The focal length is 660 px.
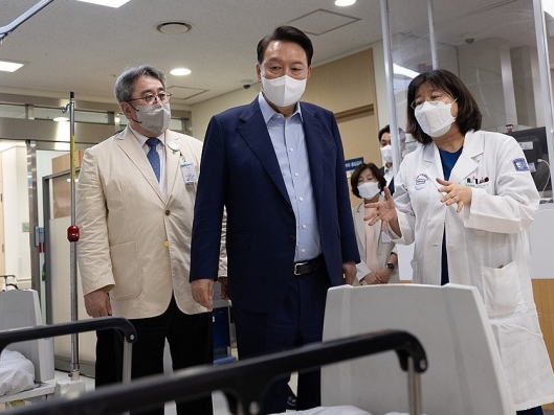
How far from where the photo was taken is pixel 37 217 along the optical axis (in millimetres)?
6967

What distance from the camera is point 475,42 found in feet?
15.6

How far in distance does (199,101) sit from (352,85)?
2.52 metres

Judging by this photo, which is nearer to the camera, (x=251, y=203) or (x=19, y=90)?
(x=251, y=203)

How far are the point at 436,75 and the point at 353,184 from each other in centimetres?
188

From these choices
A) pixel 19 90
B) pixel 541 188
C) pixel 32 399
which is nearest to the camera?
pixel 32 399

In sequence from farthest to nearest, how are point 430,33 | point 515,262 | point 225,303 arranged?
point 225,303 > point 430,33 > point 515,262

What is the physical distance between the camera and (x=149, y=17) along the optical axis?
5.20m

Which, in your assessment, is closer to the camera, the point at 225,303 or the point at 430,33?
the point at 430,33

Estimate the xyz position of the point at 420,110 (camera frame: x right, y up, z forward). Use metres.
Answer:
(0.42, 0.29, 1.95)

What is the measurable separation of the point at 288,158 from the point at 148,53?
15.1 feet

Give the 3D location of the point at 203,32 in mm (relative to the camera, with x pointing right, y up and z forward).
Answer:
(-625, 1491, 5639)

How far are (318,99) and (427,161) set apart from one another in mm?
4927

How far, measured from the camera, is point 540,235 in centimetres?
312

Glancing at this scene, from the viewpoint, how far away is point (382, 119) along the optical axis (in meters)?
6.24

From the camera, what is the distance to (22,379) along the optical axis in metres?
2.63

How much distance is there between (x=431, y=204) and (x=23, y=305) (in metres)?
1.89

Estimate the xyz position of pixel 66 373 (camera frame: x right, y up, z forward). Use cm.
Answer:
(-170, -134, 534)

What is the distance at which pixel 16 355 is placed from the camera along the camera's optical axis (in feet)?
9.28

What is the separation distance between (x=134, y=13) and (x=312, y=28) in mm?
1557

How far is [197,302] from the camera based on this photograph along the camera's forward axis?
203 centimetres

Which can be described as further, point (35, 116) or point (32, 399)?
point (35, 116)

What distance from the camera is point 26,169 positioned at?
7372 millimetres
